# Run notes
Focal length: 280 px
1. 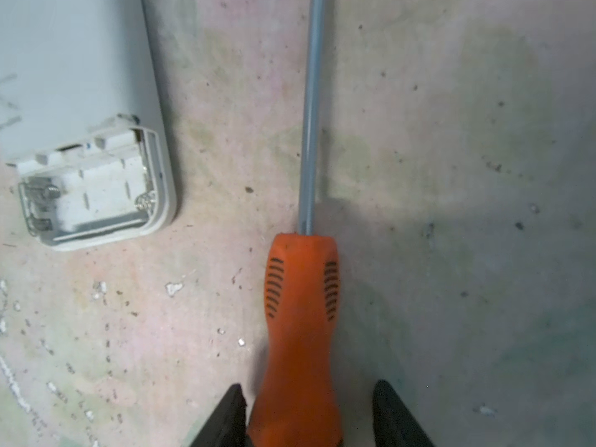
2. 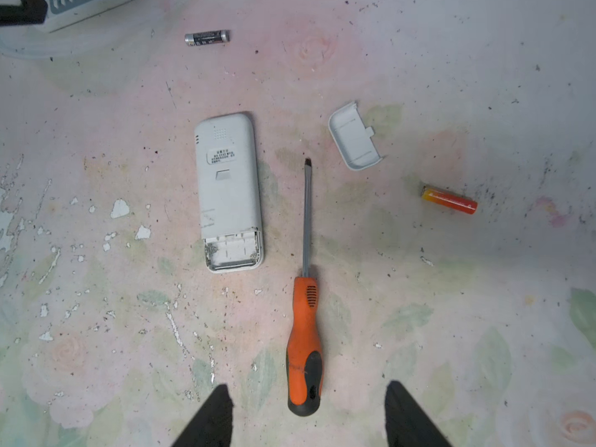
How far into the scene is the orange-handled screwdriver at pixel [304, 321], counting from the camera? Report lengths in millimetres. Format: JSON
{"answer_mm": 233}
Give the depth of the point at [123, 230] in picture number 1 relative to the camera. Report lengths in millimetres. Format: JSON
{"answer_mm": 97}
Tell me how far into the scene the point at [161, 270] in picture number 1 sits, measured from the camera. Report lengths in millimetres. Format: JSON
{"answer_mm": 106}
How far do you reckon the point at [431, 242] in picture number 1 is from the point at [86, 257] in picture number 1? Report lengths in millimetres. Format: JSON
{"answer_mm": 127}
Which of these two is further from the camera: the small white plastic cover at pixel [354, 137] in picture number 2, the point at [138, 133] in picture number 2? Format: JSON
{"answer": "point at [138, 133] in picture number 2"}
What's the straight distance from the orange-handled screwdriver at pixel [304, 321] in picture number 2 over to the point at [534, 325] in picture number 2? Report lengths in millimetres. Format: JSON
{"answer_mm": 183}
